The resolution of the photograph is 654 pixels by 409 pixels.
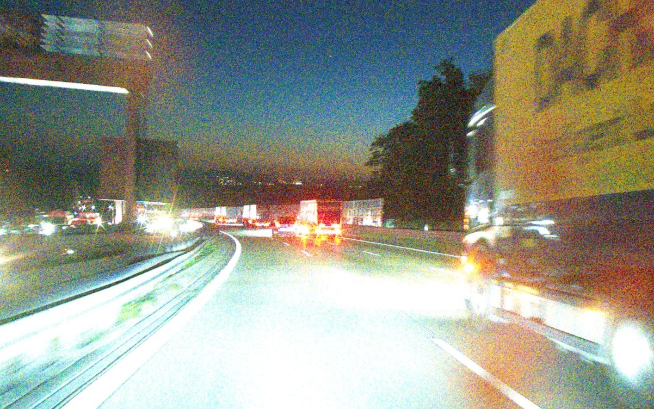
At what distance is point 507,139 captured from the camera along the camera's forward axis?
33.1 ft

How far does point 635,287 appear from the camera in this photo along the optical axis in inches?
318

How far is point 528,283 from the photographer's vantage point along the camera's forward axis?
9.33 m

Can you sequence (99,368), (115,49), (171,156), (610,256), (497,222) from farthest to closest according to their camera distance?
1. (171,156)
2. (115,49)
3. (497,222)
4. (99,368)
5. (610,256)

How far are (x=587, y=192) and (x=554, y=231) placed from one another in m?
0.92

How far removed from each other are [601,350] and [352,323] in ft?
18.1

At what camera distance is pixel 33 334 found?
692 cm

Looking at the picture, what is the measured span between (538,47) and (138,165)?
14.9 meters

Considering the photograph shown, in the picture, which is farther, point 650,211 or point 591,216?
point 591,216

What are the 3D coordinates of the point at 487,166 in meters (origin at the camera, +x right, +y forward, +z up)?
(2.37, 11.13, 0.54)

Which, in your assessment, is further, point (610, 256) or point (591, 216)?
point (591, 216)

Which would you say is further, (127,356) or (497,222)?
(497,222)

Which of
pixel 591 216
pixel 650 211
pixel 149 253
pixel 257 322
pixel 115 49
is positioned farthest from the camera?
pixel 115 49

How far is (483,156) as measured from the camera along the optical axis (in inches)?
425

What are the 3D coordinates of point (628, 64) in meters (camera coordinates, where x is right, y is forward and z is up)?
(2.56, 6.48, 1.13)

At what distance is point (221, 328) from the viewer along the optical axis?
449 inches

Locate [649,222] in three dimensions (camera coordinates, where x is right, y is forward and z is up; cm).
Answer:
(259, 611, -14)

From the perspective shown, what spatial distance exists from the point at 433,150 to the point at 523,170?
65400 millimetres

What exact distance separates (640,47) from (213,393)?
4718 mm

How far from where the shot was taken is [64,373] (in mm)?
7783

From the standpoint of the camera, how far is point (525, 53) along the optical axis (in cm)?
922

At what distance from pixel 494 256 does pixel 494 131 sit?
5.60 feet

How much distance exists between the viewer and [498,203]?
10.3 meters
